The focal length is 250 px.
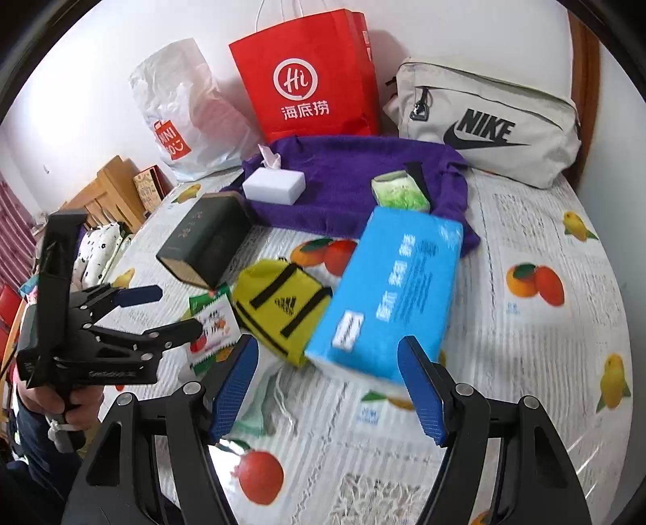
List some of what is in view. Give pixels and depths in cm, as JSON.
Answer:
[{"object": "purple towel", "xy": [347, 182], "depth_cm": 35.7}, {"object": "yellow drawstring pouch", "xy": [279, 307], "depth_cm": 23.2}, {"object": "white tissue block", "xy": [275, 186], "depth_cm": 32.3}, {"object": "blue tissue pack", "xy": [392, 291], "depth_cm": 17.2}, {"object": "desk", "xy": [525, 242], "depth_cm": 23.4}, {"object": "small green pack", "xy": [400, 190], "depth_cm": 28.4}]

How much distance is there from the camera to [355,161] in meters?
0.390

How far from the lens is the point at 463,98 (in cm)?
26.8

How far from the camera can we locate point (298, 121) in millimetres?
407

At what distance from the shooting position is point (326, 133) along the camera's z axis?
41.2 cm

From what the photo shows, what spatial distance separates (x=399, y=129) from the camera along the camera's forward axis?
1.242 feet

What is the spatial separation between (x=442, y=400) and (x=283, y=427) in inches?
6.33

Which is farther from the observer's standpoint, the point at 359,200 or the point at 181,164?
the point at 181,164

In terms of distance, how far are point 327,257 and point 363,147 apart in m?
0.237

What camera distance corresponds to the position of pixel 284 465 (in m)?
0.158

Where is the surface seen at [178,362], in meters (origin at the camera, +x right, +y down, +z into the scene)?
(-0.170, 0.100, 0.234)

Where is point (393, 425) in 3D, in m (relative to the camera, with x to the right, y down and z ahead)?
(0.051, 0.118, 0.165)

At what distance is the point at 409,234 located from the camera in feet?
0.652

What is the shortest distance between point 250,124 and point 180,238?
1.106 ft

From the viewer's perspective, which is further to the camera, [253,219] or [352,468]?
[253,219]

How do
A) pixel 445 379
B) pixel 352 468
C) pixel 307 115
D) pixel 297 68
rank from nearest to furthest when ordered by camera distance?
pixel 445 379
pixel 352 468
pixel 297 68
pixel 307 115

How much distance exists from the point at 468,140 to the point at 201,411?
43.3 centimetres

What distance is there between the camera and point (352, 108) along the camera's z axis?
0.356 meters
